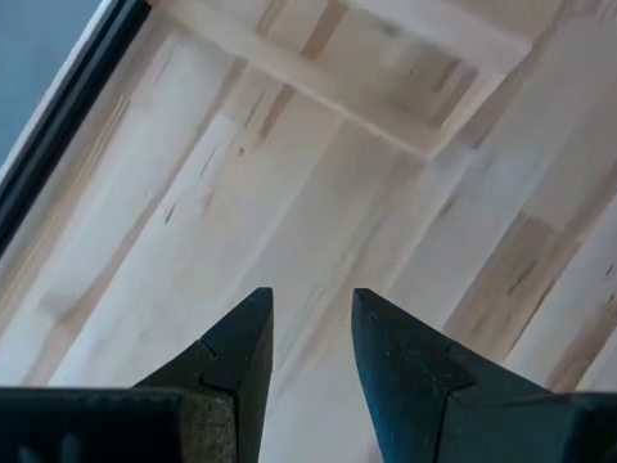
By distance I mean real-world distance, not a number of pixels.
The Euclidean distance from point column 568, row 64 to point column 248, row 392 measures three hundred twenty-seven millimetres.
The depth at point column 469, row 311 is two hundred ninety millimetres.
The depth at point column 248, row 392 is sixty-five millimetres.
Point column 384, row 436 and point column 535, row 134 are two hundred seventy-four millimetres apart.
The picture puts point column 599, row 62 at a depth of two hundred ninety-four millimetres.
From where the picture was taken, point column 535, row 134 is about two hundred ninety-four millimetres away.
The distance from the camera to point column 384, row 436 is eighty-four millimetres.
